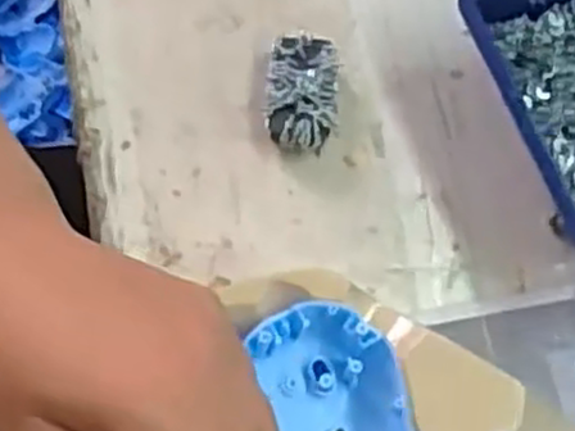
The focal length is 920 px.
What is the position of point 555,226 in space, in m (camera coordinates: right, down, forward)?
(0.119, 0.005, 0.413)

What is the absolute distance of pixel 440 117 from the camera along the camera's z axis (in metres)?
0.432

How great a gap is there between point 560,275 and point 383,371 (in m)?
0.109

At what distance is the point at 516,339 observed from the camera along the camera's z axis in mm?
398

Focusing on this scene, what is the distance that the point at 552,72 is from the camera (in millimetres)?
413

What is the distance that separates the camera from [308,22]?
44.5cm

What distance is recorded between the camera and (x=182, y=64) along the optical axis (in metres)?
0.435

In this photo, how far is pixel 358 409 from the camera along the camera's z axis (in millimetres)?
352

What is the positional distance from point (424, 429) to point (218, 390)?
111mm

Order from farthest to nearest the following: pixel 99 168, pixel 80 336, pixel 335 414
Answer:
1. pixel 99 168
2. pixel 335 414
3. pixel 80 336

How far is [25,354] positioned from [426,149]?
0.233 m

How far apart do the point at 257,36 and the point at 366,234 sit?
0.362ft

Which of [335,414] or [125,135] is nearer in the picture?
[335,414]

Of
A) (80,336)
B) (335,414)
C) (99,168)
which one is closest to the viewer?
(80,336)

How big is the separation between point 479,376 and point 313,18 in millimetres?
194

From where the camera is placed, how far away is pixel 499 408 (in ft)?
1.107

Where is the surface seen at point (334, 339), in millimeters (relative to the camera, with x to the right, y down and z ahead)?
(18, 47, 351)

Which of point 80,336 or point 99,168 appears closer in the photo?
point 80,336

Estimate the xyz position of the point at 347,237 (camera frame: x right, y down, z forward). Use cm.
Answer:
(2.6, 1.0, 40.8)

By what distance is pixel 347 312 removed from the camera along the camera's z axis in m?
0.347

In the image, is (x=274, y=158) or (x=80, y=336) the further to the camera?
(x=274, y=158)

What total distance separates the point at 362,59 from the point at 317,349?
152mm

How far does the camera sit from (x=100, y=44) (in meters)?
0.437
